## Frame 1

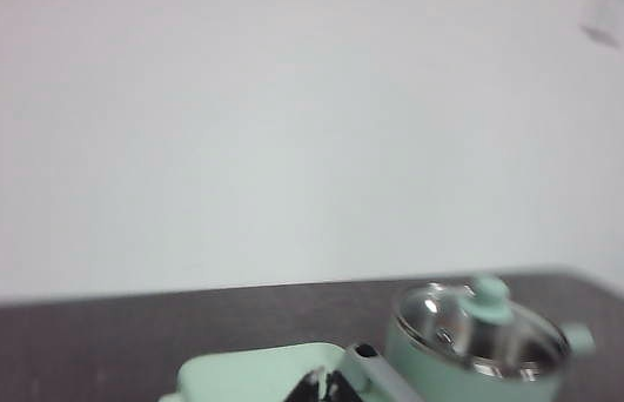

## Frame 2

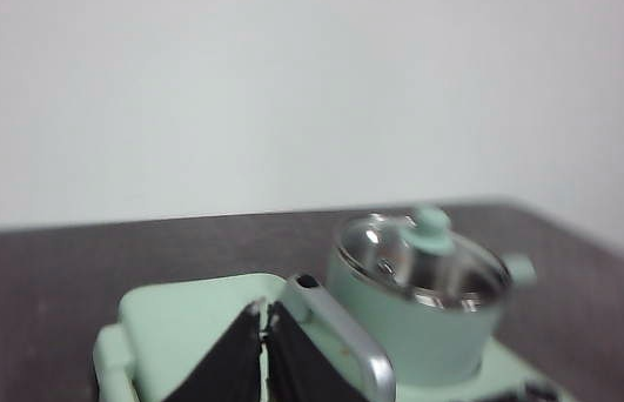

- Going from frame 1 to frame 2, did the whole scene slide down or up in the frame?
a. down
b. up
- b
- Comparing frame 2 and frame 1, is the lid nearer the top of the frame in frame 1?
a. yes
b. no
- b
